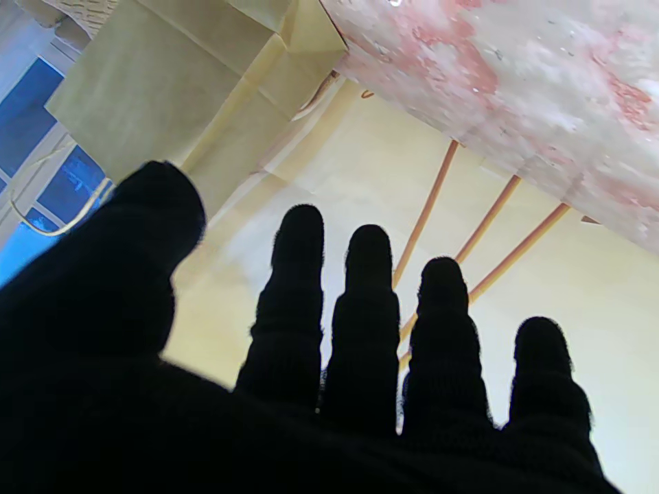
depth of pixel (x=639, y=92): 187 mm.
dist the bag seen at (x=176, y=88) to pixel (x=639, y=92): 380 mm.
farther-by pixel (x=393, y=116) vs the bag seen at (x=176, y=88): 197 mm.
